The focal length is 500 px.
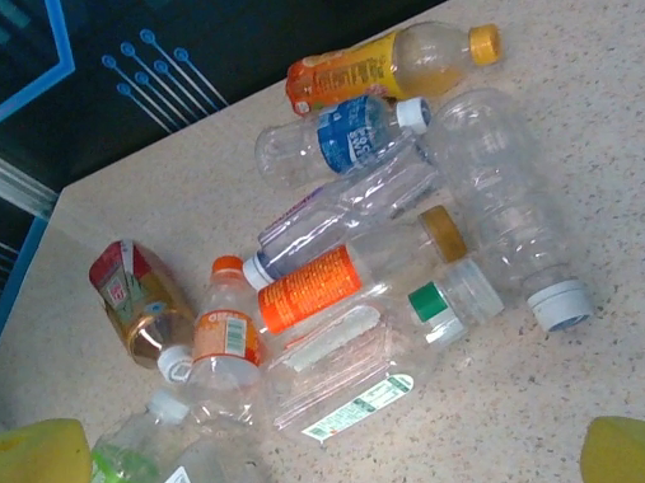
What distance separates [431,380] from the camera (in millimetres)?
328

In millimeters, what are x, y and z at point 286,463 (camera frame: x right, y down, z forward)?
(-26, 161, 356)

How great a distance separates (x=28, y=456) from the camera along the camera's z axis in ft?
0.248

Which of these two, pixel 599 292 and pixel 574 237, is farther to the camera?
pixel 574 237

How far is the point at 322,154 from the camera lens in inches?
17.21

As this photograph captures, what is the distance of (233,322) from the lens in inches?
15.35

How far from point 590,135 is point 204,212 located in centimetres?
39.9

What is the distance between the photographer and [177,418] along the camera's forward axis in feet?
1.331

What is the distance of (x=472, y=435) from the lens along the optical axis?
11.69 inches

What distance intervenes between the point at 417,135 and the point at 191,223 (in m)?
0.305

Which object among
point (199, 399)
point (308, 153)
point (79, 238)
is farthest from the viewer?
point (79, 238)

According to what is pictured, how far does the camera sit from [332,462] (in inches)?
13.27

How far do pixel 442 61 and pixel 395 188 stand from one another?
0.127 metres

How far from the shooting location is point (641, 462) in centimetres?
7.5

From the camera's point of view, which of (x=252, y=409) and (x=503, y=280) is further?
(x=252, y=409)

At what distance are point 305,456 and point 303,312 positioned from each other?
0.105 m

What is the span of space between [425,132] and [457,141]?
0.070 m

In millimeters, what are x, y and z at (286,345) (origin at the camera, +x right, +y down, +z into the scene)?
(-25, 74, 352)

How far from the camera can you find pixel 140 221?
0.651 metres

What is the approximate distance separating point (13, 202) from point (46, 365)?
38.8cm

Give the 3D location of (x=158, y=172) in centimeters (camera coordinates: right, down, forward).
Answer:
(-22.7, -9.5, 69.2)

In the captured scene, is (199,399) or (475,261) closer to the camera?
(475,261)

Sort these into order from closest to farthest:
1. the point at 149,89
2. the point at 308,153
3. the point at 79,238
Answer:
the point at 308,153 < the point at 149,89 < the point at 79,238
